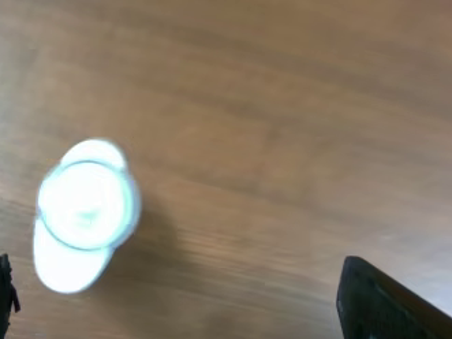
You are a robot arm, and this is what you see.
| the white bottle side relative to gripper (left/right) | Left |
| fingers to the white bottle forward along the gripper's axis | 5.2 cm |
